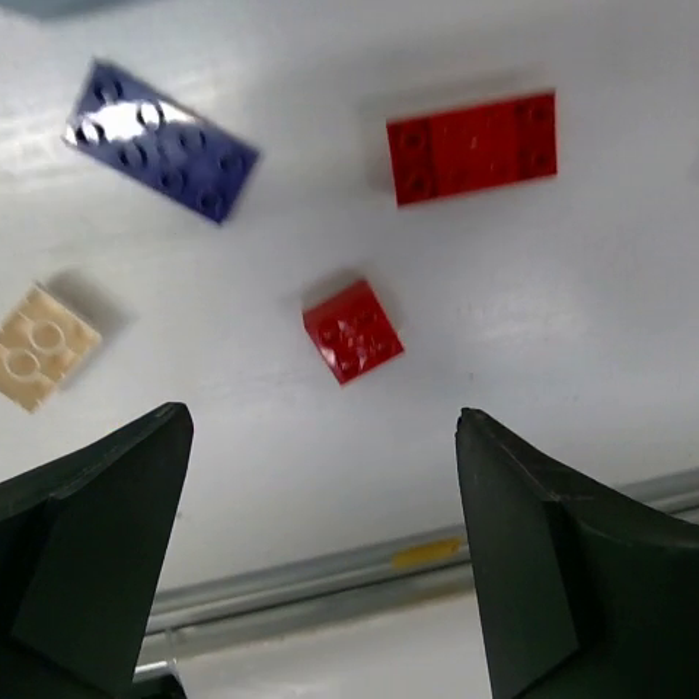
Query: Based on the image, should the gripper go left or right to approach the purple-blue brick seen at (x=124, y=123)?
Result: left
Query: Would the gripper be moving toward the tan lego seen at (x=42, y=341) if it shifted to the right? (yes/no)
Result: no
